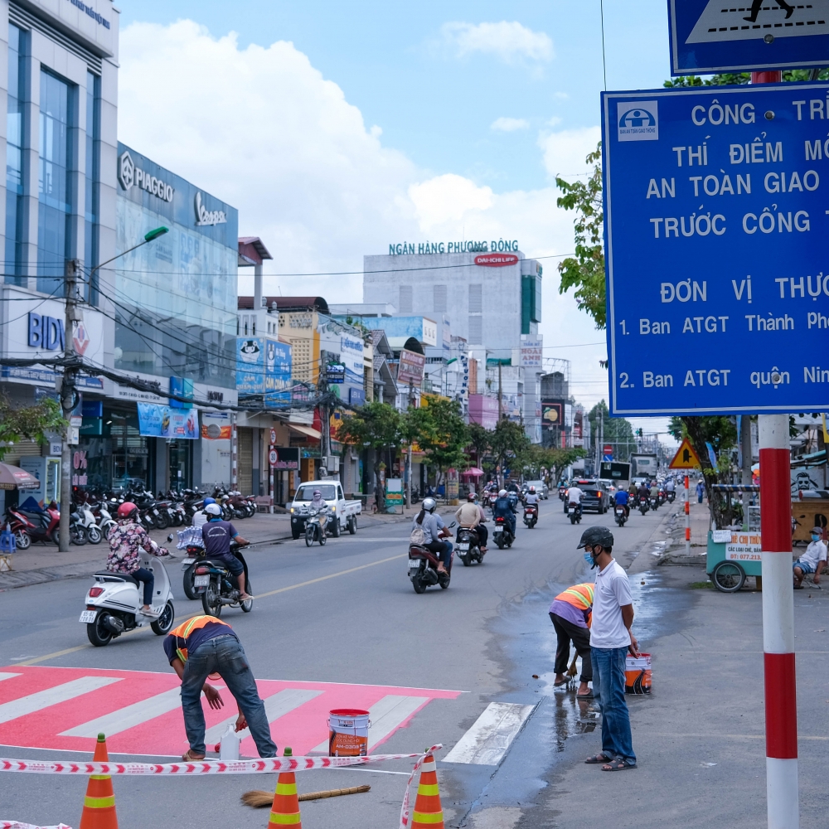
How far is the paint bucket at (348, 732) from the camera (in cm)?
789.1
